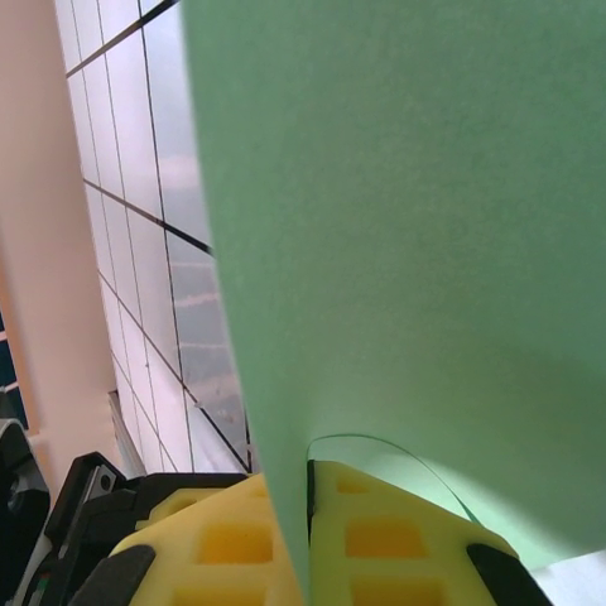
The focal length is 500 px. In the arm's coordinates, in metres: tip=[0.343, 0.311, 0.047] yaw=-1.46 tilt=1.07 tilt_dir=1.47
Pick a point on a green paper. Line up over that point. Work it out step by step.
Green paper: pixel (467, 195)
Going straight down, the gripper lands at: (455, 438)
Offset right in the picture ≈ 0.006 m
Offset up in the picture ≈ 0.054 m
Picture right, in the arm's axes = (cos(yaw), sin(yaw)) = (cos(-1.46), sin(-1.46)) = (0.111, -0.994)
Picture up, in the arm's axes = (-sin(yaw), cos(yaw)) = (0.994, 0.111)
Move = offset right × picture right + offset up × picture up = 0.006 × (0.111, -0.994) + 0.054 × (0.994, 0.111) = (0.054, 0.000) m
Goal = tip + move = (0.343, 0.311) + (0.054, 0.000) = (0.397, 0.311) m
Length of the move = √(0.054² + 0.000²) = 0.054 m
Lined up already (within 0.02 m)? 0.054 ≥ 0.02, so no
